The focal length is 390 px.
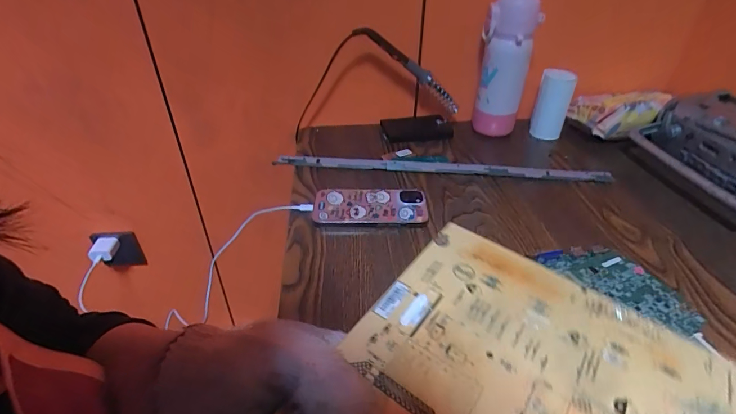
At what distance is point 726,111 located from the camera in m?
0.507

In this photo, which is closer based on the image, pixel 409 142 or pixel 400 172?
pixel 400 172

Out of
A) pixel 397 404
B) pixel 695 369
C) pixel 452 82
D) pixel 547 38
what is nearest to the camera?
pixel 397 404

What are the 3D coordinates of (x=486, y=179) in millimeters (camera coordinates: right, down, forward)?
(165, -39, 550)

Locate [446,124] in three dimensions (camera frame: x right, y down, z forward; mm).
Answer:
(136, -143, 682)

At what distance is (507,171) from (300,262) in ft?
1.023

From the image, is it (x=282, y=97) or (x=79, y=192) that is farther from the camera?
(x=79, y=192)

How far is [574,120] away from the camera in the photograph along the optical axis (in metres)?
0.628

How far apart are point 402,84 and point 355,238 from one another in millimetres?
407

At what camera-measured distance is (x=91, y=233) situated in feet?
2.753

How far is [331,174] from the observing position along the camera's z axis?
63.1cm

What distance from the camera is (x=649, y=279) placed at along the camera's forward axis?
39.4 centimetres

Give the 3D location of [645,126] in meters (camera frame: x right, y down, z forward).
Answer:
(0.402, -0.117, 0.571)

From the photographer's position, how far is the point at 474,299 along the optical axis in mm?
232

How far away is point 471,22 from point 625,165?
31.2cm

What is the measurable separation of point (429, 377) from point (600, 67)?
2.068 feet

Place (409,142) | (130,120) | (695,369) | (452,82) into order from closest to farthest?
(695,369), (409,142), (130,120), (452,82)

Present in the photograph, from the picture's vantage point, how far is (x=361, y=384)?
17.2cm

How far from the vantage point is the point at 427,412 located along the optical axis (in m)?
0.181

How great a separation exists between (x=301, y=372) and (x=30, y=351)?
166 mm

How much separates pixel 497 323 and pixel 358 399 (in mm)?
95

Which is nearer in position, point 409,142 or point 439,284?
point 439,284

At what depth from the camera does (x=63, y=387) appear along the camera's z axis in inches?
8.85
